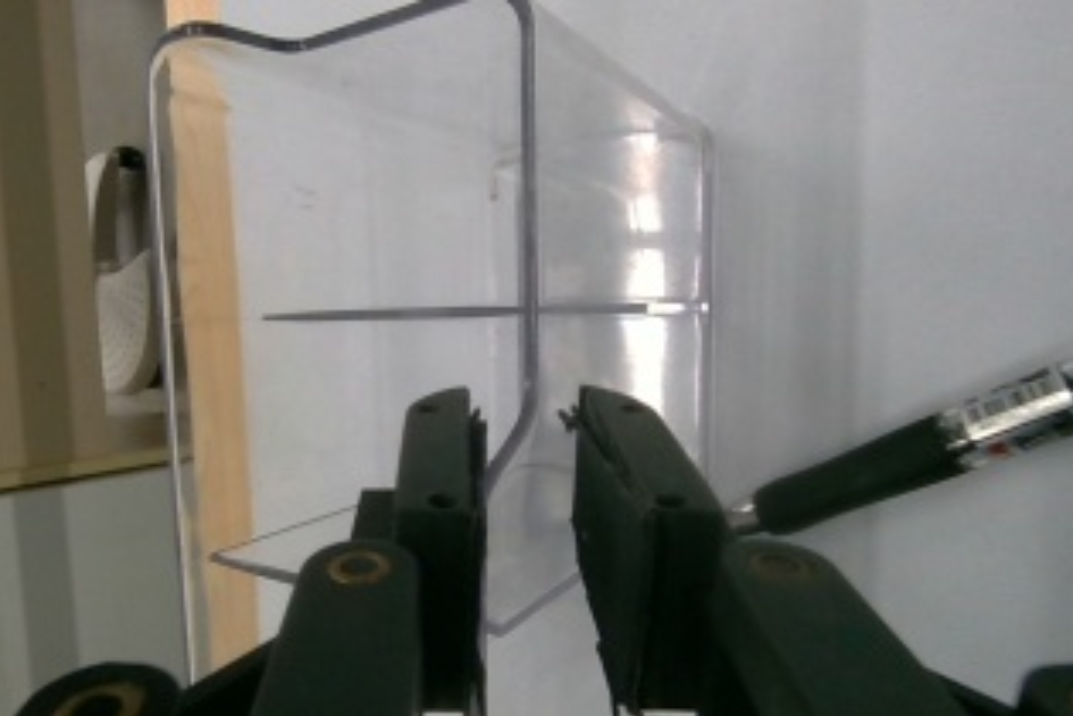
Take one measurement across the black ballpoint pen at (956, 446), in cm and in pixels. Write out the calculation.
True size ≈ 1.1 cm
Endpoints: (943, 411), (967, 472)
Apparent size = sqrt((967 - 943)^2 + (472 - 411)^2) = 66 px
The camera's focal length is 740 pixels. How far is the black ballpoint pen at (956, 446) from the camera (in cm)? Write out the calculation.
Depth = focal length * true size / apparent size = 740 * 1.1 / 66 = 12.3 cm
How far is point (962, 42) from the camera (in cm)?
13.0
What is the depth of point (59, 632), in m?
1.235
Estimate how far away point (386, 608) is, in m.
0.066
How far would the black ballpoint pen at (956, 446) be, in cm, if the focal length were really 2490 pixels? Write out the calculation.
Depth = focal length * true size / apparent size = 2490 * 1.1 / 66 = 41.5 cm
